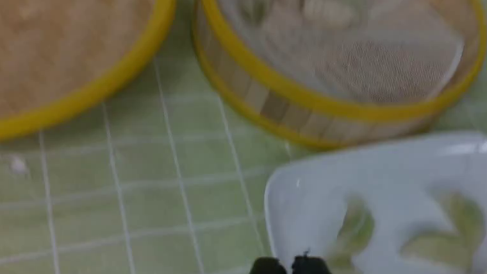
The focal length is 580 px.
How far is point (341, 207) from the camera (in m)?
0.457
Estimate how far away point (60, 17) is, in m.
0.458
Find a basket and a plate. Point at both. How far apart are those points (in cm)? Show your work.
Basket: at (322, 121), depth ≈ 45.0 cm
Plate: at (396, 174), depth ≈ 48.7 cm
Offset across the image ≈ 7.8 cm
Depth offset = 48.7 − 45.0 = 3.7 cm
Straight-line distance = √(offset across the image² + depth offset²) = √(7.8² + 3.7²) = 8.6 cm
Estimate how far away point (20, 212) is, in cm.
40.1
